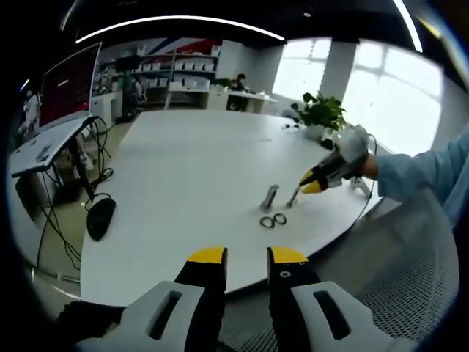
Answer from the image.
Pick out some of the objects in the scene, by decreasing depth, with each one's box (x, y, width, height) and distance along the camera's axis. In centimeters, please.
- green potted plant: [211, 78, 22, 13]; 288.9 cm
- green potted plant: [291, 92, 55, 48]; 89.4 cm

